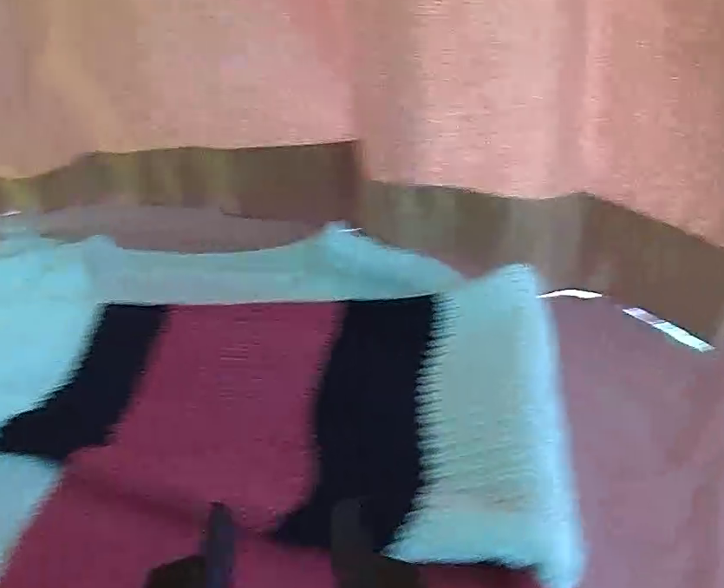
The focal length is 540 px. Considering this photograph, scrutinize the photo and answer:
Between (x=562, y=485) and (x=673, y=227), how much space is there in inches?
7.71

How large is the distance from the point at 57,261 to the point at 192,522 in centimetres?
27.0

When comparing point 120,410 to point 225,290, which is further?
point 225,290

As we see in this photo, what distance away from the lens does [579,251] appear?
1.103ft

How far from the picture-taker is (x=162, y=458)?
205 millimetres

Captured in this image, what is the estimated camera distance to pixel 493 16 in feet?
0.825

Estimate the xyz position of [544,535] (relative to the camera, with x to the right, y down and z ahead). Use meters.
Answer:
(0.068, 0.082, 0.169)

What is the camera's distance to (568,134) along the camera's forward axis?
291 mm

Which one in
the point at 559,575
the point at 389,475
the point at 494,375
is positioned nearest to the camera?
the point at 559,575

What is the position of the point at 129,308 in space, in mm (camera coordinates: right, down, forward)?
(-141, 6, 306)

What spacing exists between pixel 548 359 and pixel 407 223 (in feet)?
0.395

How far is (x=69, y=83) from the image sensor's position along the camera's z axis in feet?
1.141

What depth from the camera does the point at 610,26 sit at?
250 mm

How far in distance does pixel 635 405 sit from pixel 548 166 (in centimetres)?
14.2

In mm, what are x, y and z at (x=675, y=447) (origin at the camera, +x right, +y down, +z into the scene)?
(164, 69, 232)

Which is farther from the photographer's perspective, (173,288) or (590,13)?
(173,288)

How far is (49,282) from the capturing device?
1.092 feet

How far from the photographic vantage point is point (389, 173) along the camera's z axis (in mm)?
312

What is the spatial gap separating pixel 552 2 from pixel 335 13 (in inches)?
5.53

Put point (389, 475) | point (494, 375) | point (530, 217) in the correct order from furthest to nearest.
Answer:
point (530, 217) → point (494, 375) → point (389, 475)

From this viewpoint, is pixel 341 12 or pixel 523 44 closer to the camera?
pixel 523 44

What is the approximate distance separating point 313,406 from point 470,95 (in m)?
0.185

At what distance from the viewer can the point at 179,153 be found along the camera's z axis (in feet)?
1.277
